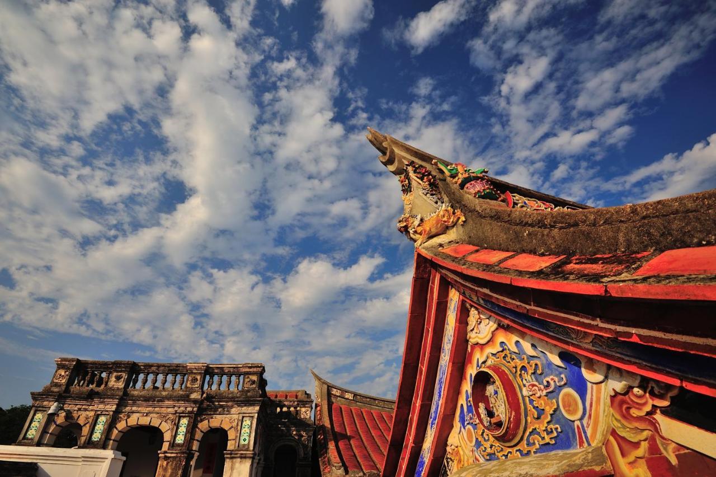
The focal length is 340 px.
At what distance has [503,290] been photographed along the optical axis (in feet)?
10.2

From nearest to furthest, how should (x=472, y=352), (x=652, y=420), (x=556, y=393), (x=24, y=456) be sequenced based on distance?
(x=652, y=420) → (x=556, y=393) → (x=472, y=352) → (x=24, y=456)

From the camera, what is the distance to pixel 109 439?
40.9 feet

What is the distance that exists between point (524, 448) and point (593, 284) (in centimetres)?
212

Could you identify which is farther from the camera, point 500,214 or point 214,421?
point 214,421

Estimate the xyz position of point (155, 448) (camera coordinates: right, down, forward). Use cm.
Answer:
(-1063, 1101, 1800)

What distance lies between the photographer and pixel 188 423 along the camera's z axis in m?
12.5

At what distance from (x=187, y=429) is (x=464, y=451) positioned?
11.9m

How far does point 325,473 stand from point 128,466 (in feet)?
46.8

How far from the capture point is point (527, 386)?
3084 millimetres

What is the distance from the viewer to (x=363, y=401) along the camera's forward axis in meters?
15.5

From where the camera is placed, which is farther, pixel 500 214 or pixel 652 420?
pixel 500 214

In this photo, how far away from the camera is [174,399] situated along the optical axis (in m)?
13.0

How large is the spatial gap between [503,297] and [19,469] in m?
14.0

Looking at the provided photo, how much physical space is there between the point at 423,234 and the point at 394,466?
13.5 ft

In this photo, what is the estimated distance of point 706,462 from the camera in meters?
1.71

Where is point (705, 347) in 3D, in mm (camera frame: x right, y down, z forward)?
(1487, 468, 1465)

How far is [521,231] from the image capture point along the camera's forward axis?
3.15m

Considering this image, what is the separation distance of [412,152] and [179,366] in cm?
1291

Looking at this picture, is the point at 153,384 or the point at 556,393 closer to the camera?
the point at 556,393

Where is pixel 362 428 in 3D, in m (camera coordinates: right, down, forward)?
(0.16, 7.40, 13.34)

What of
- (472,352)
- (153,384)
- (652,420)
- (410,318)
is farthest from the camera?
(153,384)

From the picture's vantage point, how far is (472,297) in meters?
4.04
